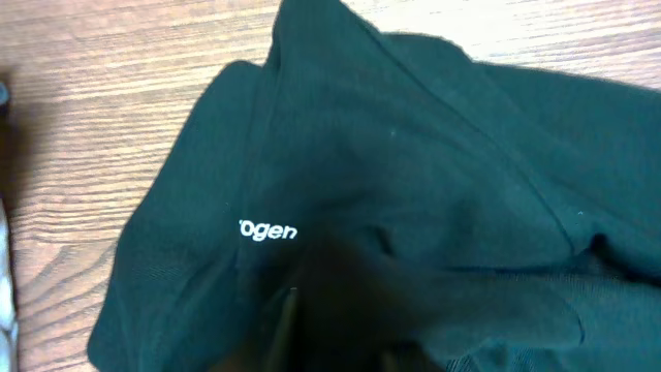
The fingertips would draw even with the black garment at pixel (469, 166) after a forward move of 3.7 inches.
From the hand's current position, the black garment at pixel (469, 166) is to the right.
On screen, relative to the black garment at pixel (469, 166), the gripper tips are lower.
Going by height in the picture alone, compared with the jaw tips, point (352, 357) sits lower.
